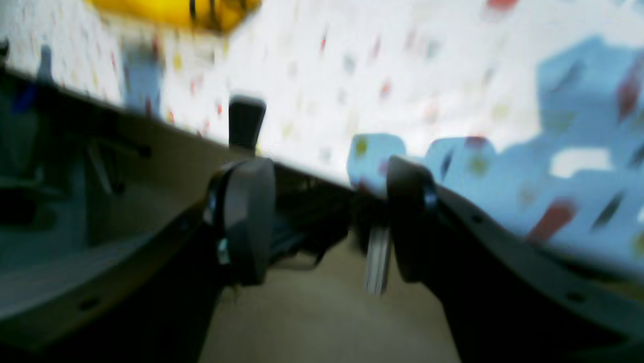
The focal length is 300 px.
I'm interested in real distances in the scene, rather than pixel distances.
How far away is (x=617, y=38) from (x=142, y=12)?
276 millimetres

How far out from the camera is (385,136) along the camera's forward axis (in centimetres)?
16.2

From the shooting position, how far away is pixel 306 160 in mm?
189

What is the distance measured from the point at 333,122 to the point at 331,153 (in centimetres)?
1.8

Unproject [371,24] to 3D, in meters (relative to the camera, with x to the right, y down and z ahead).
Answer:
(0.027, -0.083, 0.157)

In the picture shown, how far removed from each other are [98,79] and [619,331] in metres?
0.398

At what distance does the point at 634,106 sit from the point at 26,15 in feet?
1.941

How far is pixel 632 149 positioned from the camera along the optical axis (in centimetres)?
11.3

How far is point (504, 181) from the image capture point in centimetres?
13.6

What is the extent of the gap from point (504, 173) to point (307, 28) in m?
0.134

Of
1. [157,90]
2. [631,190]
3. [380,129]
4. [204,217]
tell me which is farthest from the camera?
[157,90]

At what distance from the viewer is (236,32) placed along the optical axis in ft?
0.671

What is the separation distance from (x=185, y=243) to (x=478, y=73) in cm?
13.9

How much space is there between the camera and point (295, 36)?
183mm

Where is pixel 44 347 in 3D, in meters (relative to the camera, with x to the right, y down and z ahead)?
(-0.040, 0.024, 0.043)

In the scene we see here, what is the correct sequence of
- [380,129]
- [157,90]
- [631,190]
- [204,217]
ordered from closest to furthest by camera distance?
[204,217] < [631,190] < [380,129] < [157,90]

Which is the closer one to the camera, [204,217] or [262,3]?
[204,217]

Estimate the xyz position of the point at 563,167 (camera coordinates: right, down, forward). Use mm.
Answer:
(103, -6, 125)

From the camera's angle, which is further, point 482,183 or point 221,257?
point 482,183

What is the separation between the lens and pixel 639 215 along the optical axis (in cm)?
11.4

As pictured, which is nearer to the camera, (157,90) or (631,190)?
(631,190)

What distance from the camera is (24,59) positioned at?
39.5 centimetres

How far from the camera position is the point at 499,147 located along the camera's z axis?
0.444ft
